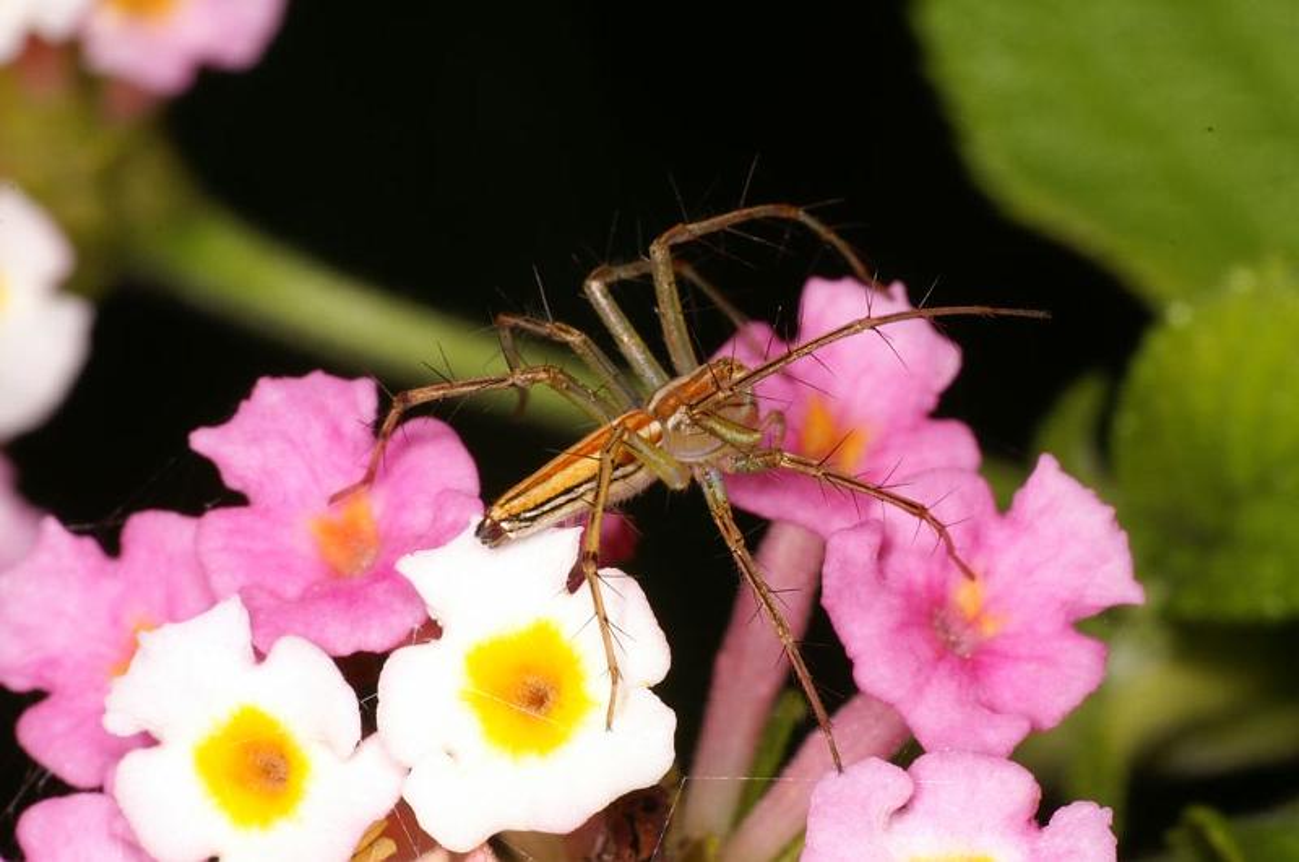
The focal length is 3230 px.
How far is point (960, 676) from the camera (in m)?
0.107
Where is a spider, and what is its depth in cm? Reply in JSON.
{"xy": [666, 424], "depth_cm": 11.4}
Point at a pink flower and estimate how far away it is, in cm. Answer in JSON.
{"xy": [986, 617], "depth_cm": 11.1}
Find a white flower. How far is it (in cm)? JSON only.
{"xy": [522, 693], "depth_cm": 10.6}
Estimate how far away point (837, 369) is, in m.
0.119
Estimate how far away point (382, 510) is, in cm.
11.1
